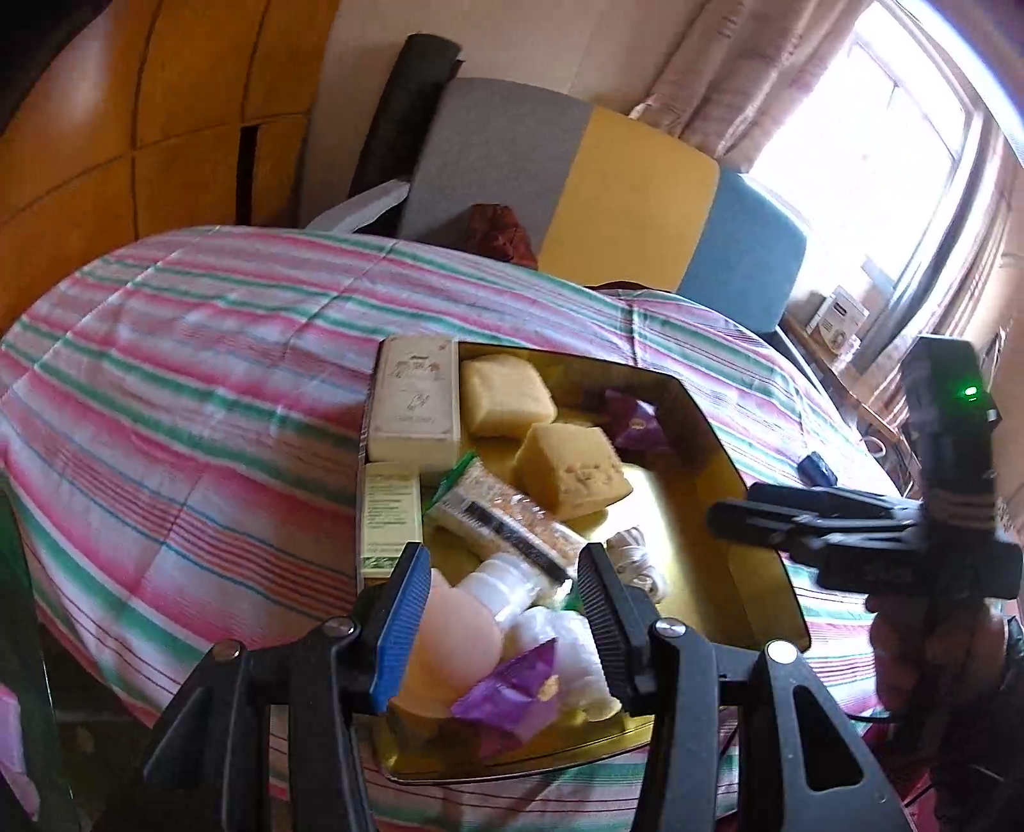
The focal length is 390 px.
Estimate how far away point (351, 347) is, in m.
0.336
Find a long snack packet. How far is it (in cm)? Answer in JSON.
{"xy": [506, 519], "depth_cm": 22.3}
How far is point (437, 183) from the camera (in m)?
0.838
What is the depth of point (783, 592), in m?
0.220
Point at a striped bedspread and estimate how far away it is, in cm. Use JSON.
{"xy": [192, 359], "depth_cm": 27.3}
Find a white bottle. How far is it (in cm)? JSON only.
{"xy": [506, 580], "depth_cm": 19.2}
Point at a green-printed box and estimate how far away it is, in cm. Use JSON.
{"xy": [391, 519], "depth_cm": 20.2}
